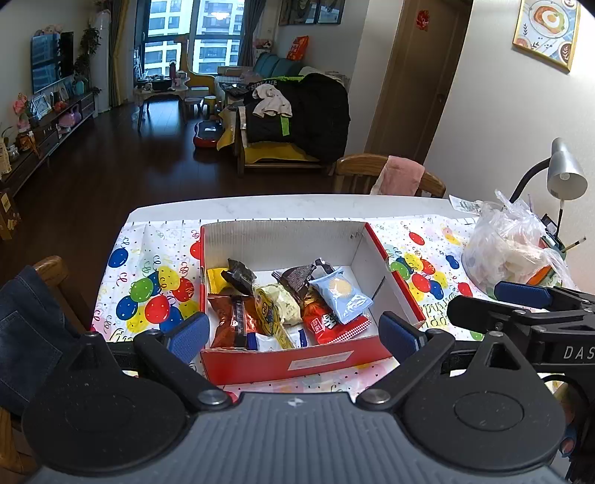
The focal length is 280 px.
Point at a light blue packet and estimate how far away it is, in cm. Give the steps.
Pixel: (342, 296)
Edge pixels: (326, 274), (359, 315)
Span in pixels = sqrt((359 - 326)**2 + (315 - 274)**2) = 53 px
True span ~ 8.0 cm
Distance = focal length * true span / span in pixels = 280 * 8.0 / 53 = 42.3 cm
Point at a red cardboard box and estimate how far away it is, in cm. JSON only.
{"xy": [316, 367], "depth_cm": 34.1}
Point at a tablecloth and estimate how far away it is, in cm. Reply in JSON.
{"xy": [149, 290], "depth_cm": 41.7}
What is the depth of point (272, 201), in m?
0.664
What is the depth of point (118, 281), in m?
0.417
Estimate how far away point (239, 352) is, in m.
0.262
